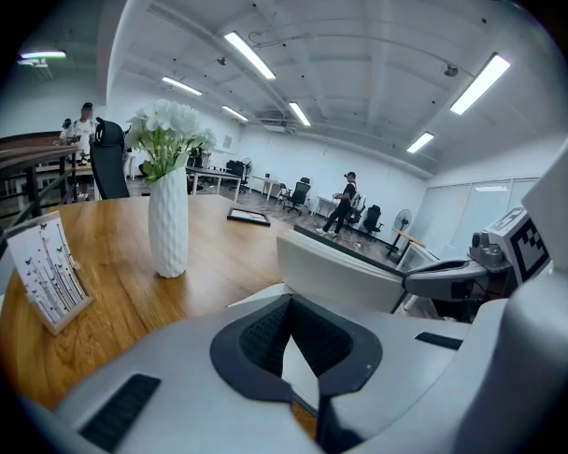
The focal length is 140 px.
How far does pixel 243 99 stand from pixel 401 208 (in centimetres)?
683.3

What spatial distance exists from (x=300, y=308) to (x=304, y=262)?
0.145 meters

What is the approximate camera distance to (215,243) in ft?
1.320

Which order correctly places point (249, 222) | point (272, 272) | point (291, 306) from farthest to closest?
point (249, 222)
point (272, 272)
point (291, 306)

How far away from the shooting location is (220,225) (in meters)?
0.527

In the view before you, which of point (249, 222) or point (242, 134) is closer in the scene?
point (249, 222)

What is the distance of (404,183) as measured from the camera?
153.51 inches

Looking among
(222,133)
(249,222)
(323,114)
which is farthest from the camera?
(222,133)

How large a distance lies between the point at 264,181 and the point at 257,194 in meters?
0.659

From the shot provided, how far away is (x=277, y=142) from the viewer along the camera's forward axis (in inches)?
215.19

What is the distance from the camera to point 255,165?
597.3cm

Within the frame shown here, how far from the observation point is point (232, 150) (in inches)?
232.88

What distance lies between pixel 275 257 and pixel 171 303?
29.7 centimetres

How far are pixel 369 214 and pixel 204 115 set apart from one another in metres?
7.071

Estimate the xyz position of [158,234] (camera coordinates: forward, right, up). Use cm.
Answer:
(18.8, -20.6, -1.1)

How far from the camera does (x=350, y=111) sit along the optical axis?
3.327 meters

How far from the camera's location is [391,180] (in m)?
4.087

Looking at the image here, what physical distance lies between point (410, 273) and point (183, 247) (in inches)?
14.55

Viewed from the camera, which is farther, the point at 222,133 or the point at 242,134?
the point at 242,134

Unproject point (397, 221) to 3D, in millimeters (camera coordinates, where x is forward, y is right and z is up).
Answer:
(3940, 3796, 176)

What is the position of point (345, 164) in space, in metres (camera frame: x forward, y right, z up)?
(4.658, 2.227, 2.285)

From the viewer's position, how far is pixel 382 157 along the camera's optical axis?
405.0 cm

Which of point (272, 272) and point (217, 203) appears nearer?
point (272, 272)
